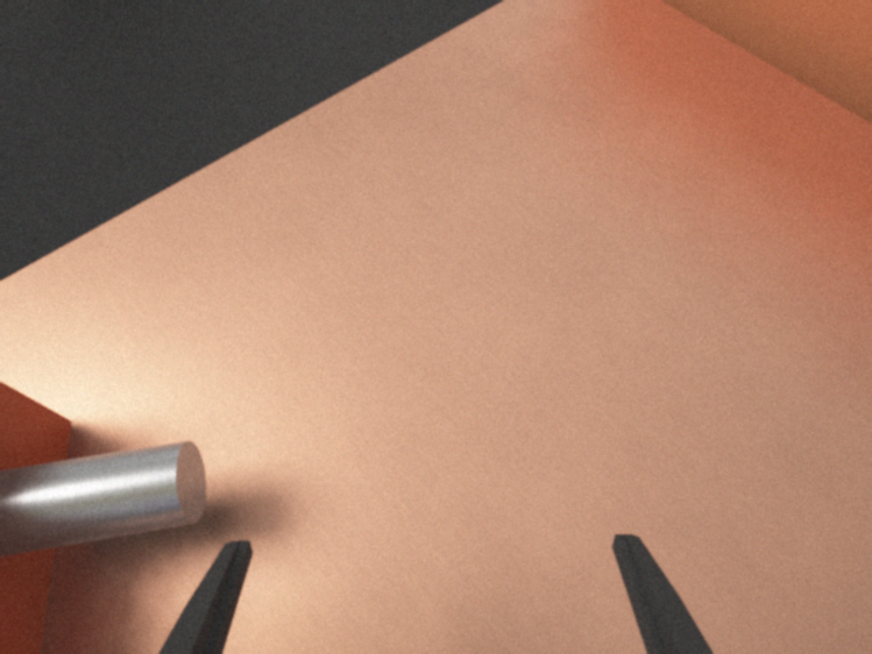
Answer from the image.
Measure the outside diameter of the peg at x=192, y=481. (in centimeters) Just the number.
3.0
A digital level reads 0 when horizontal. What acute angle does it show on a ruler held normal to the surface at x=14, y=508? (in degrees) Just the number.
77
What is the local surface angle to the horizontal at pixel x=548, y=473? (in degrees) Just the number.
0
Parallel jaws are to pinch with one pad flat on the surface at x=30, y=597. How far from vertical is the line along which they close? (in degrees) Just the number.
90
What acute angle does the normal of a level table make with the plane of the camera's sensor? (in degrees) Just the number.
62
